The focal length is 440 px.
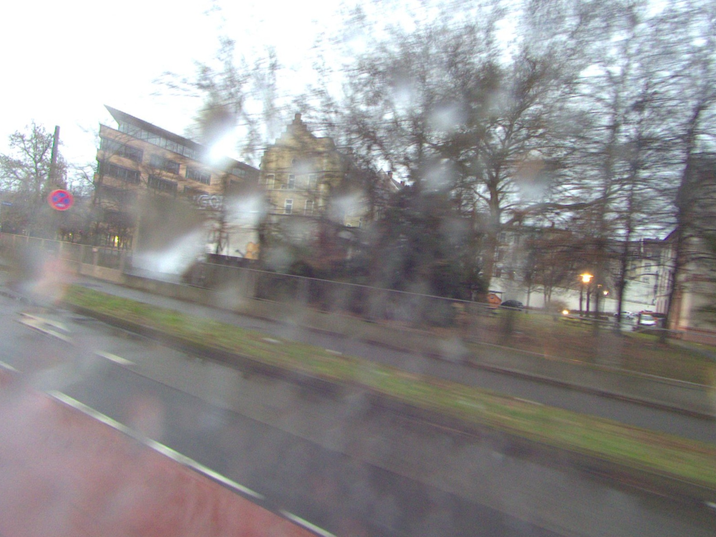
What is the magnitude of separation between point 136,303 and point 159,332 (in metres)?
4.48

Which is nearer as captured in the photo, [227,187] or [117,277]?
[227,187]

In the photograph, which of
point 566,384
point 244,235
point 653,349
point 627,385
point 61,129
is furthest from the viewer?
point 244,235

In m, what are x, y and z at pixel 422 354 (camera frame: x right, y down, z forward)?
(1.41, 1.80, 9.58)

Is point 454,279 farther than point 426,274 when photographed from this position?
Yes

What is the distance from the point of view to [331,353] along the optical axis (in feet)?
27.3

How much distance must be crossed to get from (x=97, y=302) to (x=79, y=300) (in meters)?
0.55

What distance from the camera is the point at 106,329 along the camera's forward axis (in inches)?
347

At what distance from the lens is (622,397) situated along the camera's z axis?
24.9 ft

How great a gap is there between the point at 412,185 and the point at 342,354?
3.40 metres

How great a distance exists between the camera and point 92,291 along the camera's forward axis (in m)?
13.8

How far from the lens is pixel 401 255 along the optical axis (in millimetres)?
18007

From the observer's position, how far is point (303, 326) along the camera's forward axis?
38.4 feet

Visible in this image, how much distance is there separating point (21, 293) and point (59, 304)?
3.02 m

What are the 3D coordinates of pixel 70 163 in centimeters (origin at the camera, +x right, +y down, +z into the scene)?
(-866, -304, 1329)

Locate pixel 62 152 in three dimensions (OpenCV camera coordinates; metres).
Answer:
(-8.76, -3.30, 13.14)

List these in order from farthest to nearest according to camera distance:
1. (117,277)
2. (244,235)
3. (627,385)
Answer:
(244,235), (117,277), (627,385)

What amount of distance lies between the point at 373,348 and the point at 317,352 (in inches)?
79.4

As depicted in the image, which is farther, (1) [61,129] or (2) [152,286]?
(2) [152,286]

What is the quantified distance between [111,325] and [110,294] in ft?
18.8

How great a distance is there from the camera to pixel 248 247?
31922 mm

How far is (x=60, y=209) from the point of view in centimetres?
1324

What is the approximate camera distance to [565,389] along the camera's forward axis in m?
7.81
